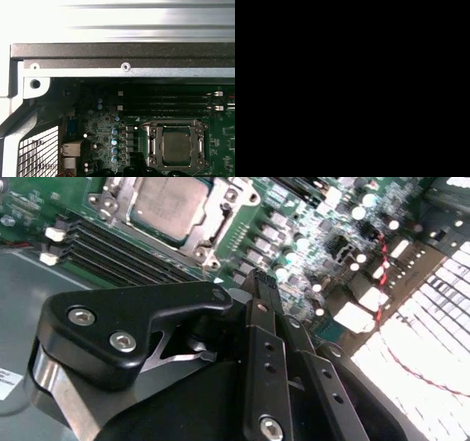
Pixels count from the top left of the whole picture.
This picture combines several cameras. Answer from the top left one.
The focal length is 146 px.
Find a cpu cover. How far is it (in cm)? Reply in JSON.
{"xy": [176, 124], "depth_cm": 21.8}
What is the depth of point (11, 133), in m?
0.092
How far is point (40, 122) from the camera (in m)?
0.111
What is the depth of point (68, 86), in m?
0.147
